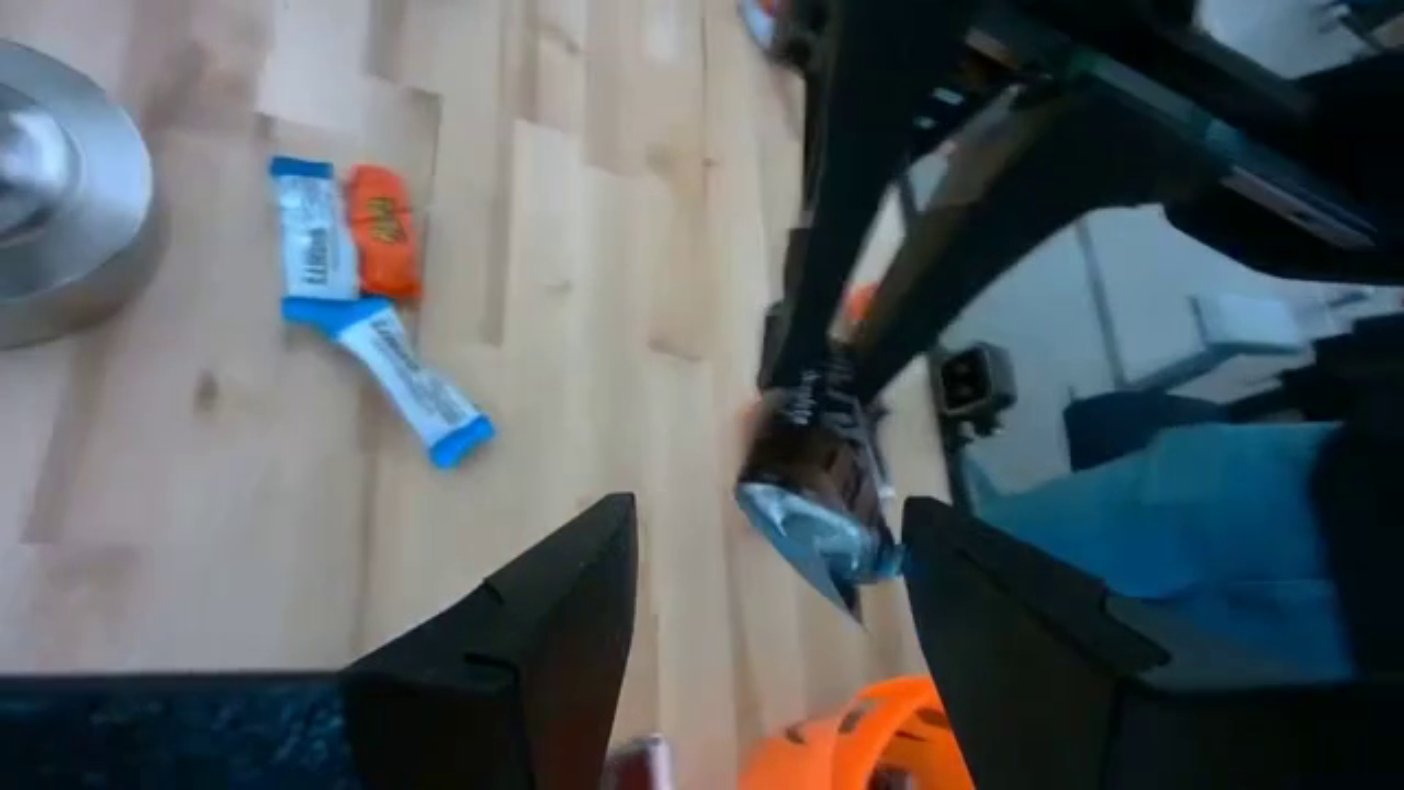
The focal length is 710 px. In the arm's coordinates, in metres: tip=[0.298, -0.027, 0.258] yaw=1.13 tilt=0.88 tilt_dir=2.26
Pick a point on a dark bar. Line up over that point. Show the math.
Dark bar: at (817, 470)
Where the gripper would land: (774, 525)
Error right in the picture ≈ 0.004 m
Error up in the picture ≈ 0.008 m
Picture right, in the arm's axes = (cos(yaw), sin(yaw)) = (cos(1.13), sin(1.13)) = (0.427, 0.904)
Picture up, in the arm's axes = (-sin(yaw), cos(yaw)) = (-0.904, 0.427)
Move = error right × picture right + error up × picture up = 0.004 × (0.427, 0.904) + 0.008 × (-0.904, 0.427) = (-0.006, 0.007) m
New position = tip + move = (0.298, -0.027) + (-0.006, 0.007) = (0.292, -0.020) m
Distance to move = √((-0.006)² + 0.007²) = 0.009 m
Lined up before moving (within 0.02 m)? 0.009 < 0.02, so yes
